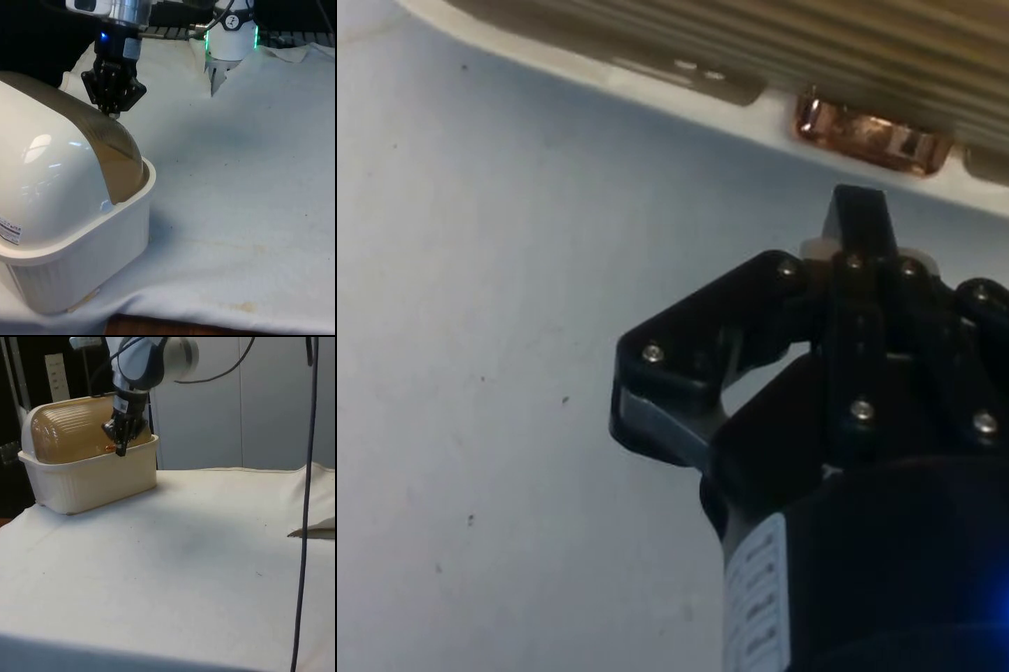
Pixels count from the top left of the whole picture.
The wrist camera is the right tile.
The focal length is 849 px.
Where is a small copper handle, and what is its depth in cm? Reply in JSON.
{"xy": [871, 136], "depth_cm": 23.6}
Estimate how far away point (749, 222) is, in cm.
38.8
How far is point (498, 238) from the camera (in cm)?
38.5
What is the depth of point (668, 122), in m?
0.373
